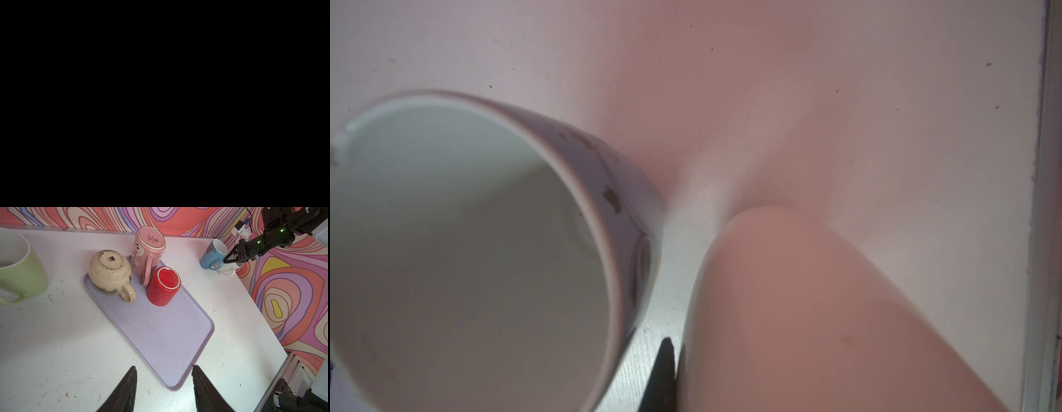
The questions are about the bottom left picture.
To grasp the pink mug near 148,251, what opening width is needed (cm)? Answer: 7.7 centimetres.
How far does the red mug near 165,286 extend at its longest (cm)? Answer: 11.4 centimetres.
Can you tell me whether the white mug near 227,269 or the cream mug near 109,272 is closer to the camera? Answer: The cream mug.
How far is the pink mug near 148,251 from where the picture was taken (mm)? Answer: 298 millimetres.
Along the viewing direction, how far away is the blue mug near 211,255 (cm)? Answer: 48.6 centimetres.
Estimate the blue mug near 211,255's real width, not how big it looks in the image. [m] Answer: 0.080 metres.
